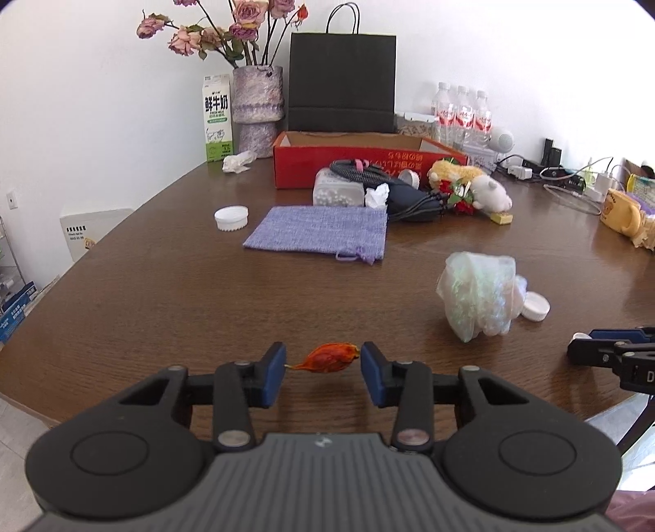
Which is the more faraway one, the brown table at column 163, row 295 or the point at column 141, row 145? point at column 141, row 145
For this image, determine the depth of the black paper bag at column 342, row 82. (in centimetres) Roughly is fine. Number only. 62
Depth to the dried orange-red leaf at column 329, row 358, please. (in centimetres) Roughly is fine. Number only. 16
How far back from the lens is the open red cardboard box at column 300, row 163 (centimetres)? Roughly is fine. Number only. 46
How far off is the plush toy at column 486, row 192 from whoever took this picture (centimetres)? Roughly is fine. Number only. 38
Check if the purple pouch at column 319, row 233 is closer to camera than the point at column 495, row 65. yes
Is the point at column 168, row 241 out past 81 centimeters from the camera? no
